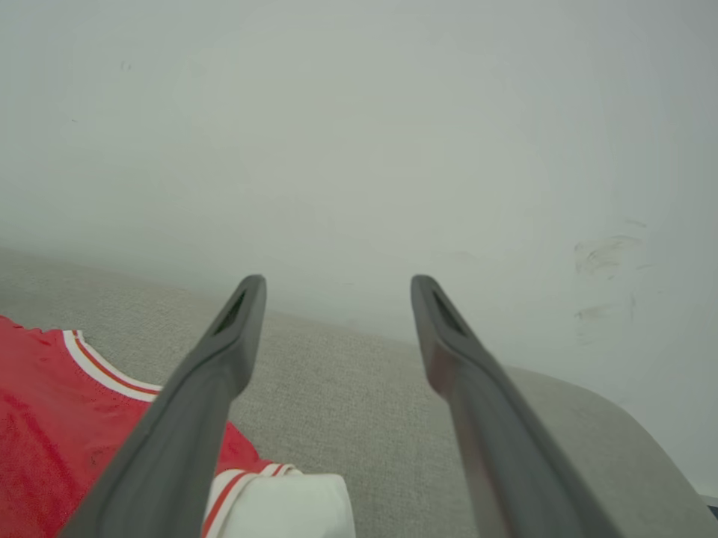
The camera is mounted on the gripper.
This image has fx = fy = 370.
Give the 3D distance separating the spot at (584,440) and the white wall near (335,134).
approximately 45.4 centimeters
I want the one farther from the camera, the spot at (584,440) or the white wall near (335,134).
the white wall near (335,134)
Would you say the spot at (454,477) or the spot at (129,201) is farther from the camera?
the spot at (129,201)
Depth order question: does the spot at (149,99) come after the spot at (34,230) going away from the camera?
no
Q: distance between the spot at (149,99) and the spot at (34,230)?
approximately 35.6 centimeters
